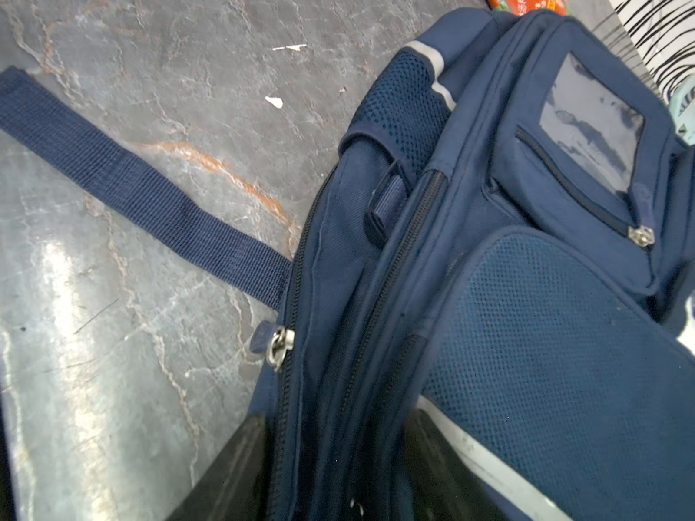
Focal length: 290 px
Prompt: How far into the scene is the spot at pixel <610, 358>, counting from the camera? Use a full sentence.
Response: The depth of the spot at pixel <610, 358> is 13.8 centimetres.

Prompt: i need the depth for the spot at pixel <477, 70>
Use a full sentence.
Response: In this image, the depth of the spot at pixel <477, 70> is roughly 18.5 centimetres.

Prompt: Tell me the distance between the camera and the spot at pixel <542, 252>. Use a full sentence.
Response: The camera is separated from the spot at pixel <542, 252> by 13.6 centimetres.

Prompt: How do the spot at pixel <94, 311> and the spot at pixel <151, 132> compare, which is closer to the camera? Use a full sentence.
Response: Comparing the spot at pixel <94, 311> and the spot at pixel <151, 132>, the smaller distance from the camera belongs to the spot at pixel <94, 311>.

Prompt: Next, the distance between the spot at pixel <151, 132> and the spot at pixel <36, 66>. Use a full sentence.
Response: The segment joining the spot at pixel <151, 132> and the spot at pixel <36, 66> has a length of 5.5 centimetres.

Prompt: Work out how far the spot at pixel <542, 252> is from the spot at pixel <225, 130>. Use a full sentence.
Response: In the real scene, the spot at pixel <542, 252> and the spot at pixel <225, 130> are separated by 16.9 centimetres, point to point.

